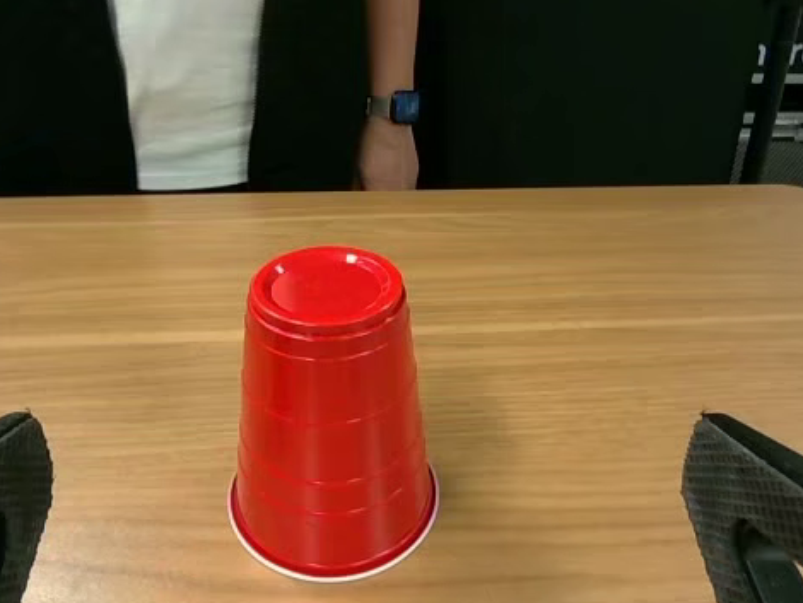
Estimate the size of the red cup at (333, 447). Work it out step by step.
True span: about 13.7 cm
Edges: (333, 248), (333, 579)
Span in pixels = 579 - 248 = 331 px
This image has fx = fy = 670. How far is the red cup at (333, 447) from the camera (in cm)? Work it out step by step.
Depth = focal length * true span / span in pixels = 670 * 13.7 / 331 = 27.7 cm
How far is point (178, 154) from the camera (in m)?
0.693
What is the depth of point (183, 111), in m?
0.676
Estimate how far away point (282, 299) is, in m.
0.258
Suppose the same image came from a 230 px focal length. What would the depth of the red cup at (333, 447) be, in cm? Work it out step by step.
Depth = focal length * true span / span in pixels = 230 * 13.7 / 331 = 9.5 cm
